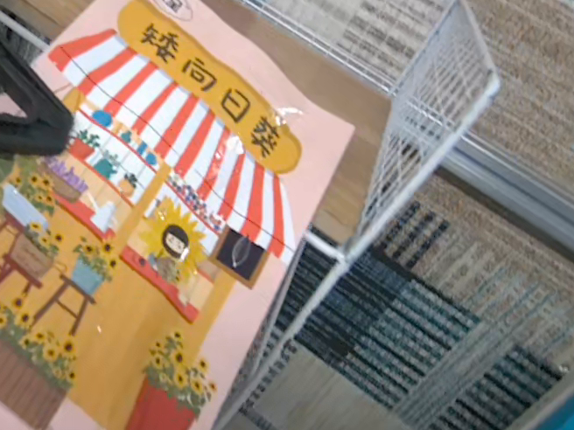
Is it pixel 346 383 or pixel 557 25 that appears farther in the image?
pixel 346 383

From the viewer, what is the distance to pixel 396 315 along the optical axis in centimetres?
66.2

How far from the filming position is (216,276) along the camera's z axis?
216mm

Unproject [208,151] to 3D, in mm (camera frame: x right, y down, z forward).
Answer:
(-32, -24, 232)

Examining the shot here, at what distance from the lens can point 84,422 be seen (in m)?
0.171

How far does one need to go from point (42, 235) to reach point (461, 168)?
1.424 ft

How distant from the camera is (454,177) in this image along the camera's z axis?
593 millimetres

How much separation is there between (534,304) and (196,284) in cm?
48.9

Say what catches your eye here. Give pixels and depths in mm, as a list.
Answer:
- bag (106, 265): 188 mm

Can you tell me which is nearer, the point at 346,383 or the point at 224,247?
the point at 224,247

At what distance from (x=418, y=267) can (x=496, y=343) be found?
99mm

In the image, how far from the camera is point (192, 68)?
0.243m

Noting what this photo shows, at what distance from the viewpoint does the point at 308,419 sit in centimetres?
73.3

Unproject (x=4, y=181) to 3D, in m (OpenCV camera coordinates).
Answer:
(-0.087, -0.009, 0.168)

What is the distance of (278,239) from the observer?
237mm

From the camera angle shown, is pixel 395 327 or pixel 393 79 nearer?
pixel 393 79

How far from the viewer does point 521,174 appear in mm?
541

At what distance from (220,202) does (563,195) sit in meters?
0.407
